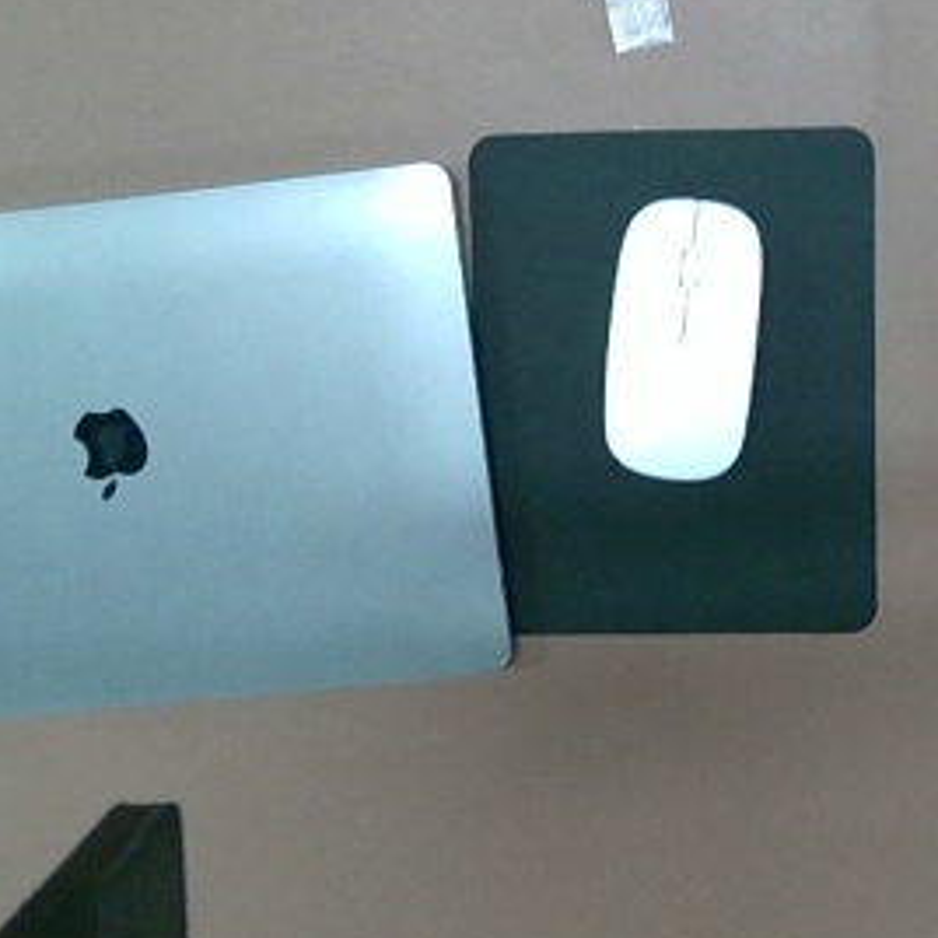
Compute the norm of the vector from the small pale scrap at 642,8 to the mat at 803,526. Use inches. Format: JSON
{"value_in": 8.6}
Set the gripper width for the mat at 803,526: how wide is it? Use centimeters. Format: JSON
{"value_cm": 15.8}
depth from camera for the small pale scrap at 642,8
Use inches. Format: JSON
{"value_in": 21.2}
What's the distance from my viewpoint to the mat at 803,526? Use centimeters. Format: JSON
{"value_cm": 55.7}
